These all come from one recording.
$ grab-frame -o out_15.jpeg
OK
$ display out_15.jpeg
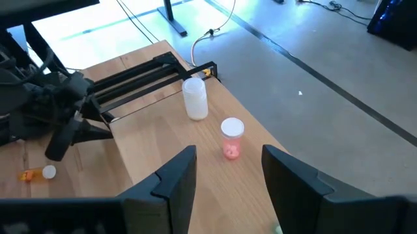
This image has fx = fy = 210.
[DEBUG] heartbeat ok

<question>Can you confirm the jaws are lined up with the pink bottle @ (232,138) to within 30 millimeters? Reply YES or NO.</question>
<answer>NO.</answer>
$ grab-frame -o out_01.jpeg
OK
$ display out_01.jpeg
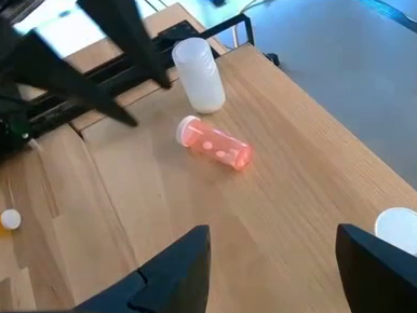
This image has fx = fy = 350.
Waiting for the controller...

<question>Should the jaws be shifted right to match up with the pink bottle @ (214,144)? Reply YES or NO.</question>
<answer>NO.</answer>
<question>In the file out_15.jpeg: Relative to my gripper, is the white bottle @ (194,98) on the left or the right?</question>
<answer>Hmm, left.</answer>
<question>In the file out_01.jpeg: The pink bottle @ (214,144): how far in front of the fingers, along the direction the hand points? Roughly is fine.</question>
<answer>It's 196 millimeters.</answer>
